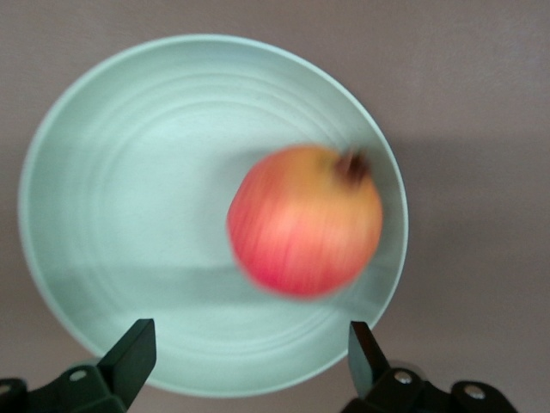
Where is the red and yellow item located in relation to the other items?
On the pale green plate.
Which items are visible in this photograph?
A pomegranate, a pale green plate and black gripper fingers.
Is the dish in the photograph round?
Yes, it is round.
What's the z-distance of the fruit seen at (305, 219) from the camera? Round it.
The depth is 16cm.
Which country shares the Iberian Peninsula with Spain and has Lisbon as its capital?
Portugal shares the Iberian Peninsula with Spain and has Lisbon as its capital.
